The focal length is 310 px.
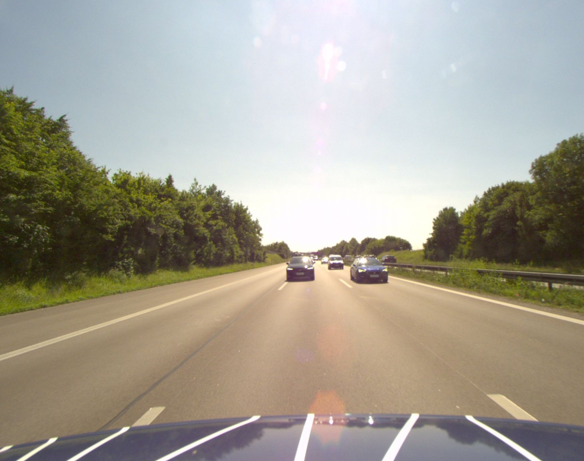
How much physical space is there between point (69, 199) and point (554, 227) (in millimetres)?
49546

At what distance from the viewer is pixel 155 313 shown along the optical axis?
10107mm

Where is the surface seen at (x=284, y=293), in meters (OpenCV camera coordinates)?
(-0.31, 2.98, 14.12)

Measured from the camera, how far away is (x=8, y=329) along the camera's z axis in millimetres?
8485

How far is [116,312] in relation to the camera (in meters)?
10.7

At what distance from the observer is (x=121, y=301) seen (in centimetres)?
1374

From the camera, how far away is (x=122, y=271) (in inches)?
885

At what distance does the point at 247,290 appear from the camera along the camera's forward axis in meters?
16.0

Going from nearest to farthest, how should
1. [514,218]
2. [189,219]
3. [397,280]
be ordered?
[397,280]
[189,219]
[514,218]

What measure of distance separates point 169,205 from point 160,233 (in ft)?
17.6

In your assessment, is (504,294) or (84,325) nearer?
(84,325)

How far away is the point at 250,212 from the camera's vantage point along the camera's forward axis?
80.5 metres

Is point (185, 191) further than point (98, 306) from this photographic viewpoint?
Yes

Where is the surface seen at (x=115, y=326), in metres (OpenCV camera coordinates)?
(-4.68, 2.60, 8.35)

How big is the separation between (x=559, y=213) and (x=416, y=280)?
26.8 m

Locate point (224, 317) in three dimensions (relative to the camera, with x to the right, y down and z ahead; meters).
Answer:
(-1.93, 2.53, 8.81)

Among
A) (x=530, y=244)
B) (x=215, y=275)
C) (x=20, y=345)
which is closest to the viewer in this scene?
(x=20, y=345)

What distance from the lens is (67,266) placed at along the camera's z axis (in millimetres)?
19080

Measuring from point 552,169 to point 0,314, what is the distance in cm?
4794

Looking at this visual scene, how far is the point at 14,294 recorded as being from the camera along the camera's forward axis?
45.3 ft

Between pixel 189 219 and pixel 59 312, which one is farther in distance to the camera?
pixel 189 219

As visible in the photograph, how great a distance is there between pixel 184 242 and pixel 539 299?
101ft

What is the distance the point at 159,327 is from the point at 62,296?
35.1 ft
